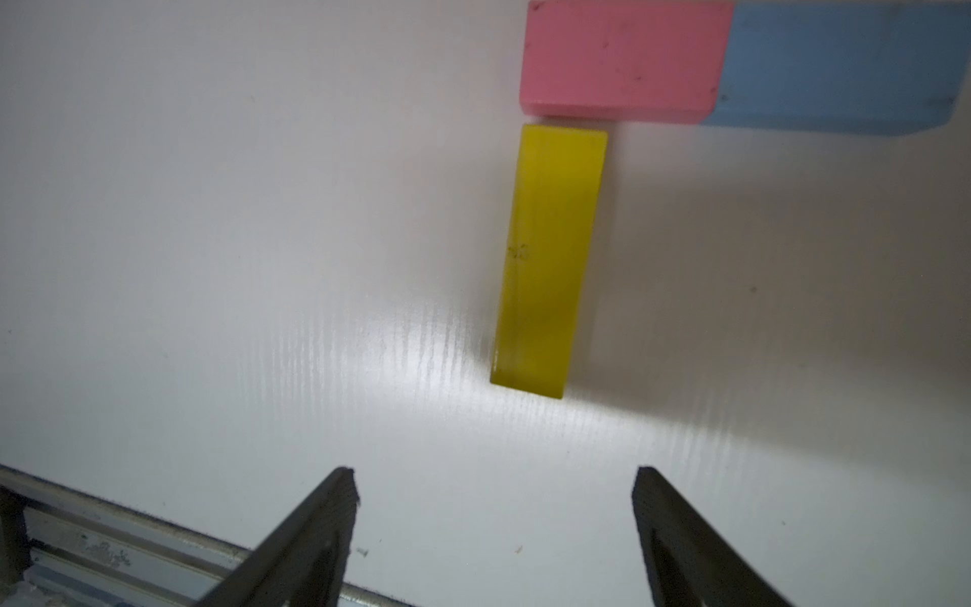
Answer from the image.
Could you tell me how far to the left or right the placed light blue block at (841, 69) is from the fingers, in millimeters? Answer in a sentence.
Laterally, the placed light blue block at (841, 69) lies away from the gripper tips by 102 millimeters to the right.
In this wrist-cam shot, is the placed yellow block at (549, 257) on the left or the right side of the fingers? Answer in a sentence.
To bring the tool in line with the placed yellow block at (549, 257), nudge it right.
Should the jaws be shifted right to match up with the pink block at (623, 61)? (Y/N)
Y
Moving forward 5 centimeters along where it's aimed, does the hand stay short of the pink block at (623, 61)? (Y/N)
Y
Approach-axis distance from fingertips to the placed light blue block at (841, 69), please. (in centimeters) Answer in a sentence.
The approach depth from the fingertips to the placed light blue block at (841, 69) is about 5.5 centimeters.
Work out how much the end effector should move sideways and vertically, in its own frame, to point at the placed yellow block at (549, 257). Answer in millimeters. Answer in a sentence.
Aligning the claw with the placed yellow block at (549, 257) in gripper coordinates takes 21 millimeters to the right and 46 millimeters up.
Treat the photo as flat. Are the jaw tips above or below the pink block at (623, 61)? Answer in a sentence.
The jaw tips appear below the pink block at (623, 61) in the photo.
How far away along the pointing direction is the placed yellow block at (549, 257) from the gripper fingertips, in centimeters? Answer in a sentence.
The approach depth from the fingertips to the placed yellow block at (549, 257) is about 5.3 centimeters.
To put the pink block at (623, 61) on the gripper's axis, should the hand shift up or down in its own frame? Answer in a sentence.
To aim directly at the pink block at (623, 61), the end effector must shift, in its own frame, up.
